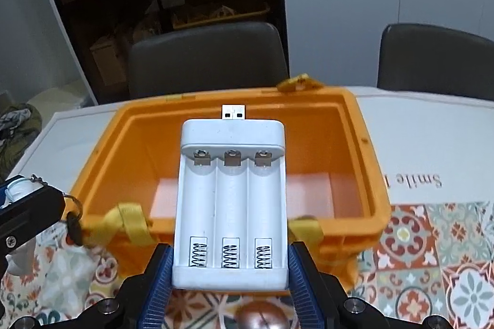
### Could you tell me whether the white battery charger seen at (229,244) would fit into a gap 9.3 cm wide?
Yep

### The orange box seen at (147,148) — depth (centimetres)?
40.1 cm

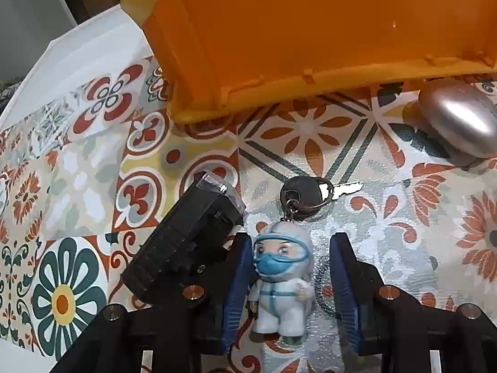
### Could you tell me whether the small figurine seen at (282,295) would fit into a gap 5 cm wide?
Yep

### The small figurine seen at (282,295) — depth (centimetres)?
10.6 cm

